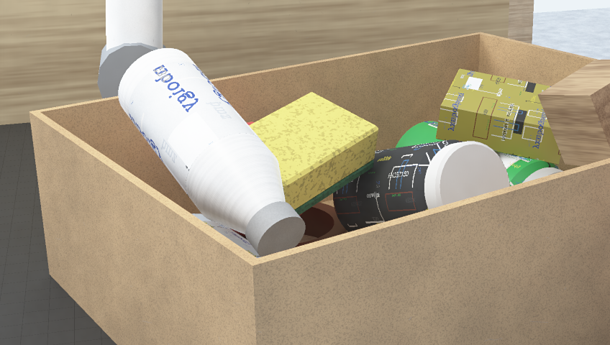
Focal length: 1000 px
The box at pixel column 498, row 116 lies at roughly 0.70 metres from the camera.
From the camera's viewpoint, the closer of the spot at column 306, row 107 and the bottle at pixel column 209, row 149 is the bottle at pixel column 209, row 149.
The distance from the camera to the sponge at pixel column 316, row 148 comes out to 0.62 metres.
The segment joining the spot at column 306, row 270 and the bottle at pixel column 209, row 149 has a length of 0.13 metres.
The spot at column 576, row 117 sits 0.65 metres from the camera.
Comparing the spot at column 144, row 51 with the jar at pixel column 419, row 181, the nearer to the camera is the jar at pixel column 419, row 181.
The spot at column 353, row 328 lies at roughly 0.47 metres from the camera.
